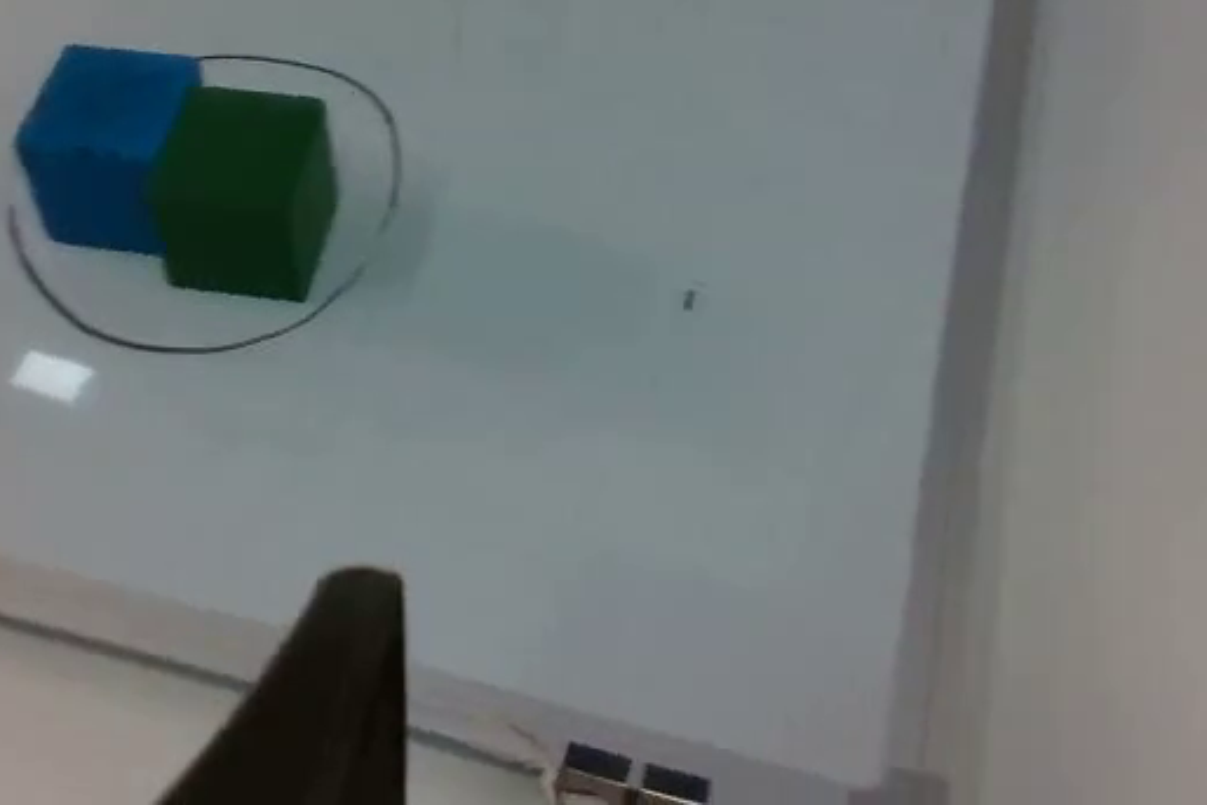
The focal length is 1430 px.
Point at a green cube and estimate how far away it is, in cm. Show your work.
Pixel: (240, 193)
Edges: (231, 291), (253, 93)
Span in the image = sqrt((253 - 231)^2 + (291 - 93)^2) = 199 px
True span ≈ 6.8 cm
Distance from the camera = focal length * true span / span in the image = 1430 * 6.8 / 199 = 48.9 cm
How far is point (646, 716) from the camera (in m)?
0.389
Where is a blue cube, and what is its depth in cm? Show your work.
Pixel: (88, 141)
Edges: (76, 245), (122, 49)
Span in the image = sqrt((122 - 76)^2 + (245 - 49)^2) = 201 px
True span ≈ 7.1 cm
Distance from the camera = focal length * true span / span in the image = 1430 * 7.1 / 201 = 50.5 cm
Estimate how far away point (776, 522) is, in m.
0.428
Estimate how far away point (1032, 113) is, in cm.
54.0
